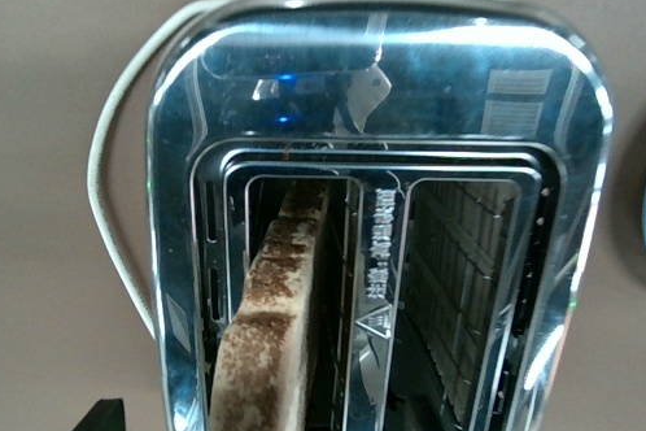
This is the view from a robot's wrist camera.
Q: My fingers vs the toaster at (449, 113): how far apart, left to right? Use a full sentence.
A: To be in line with the toaster at (449, 113), the fingertips should slide 2.2 in to the right.
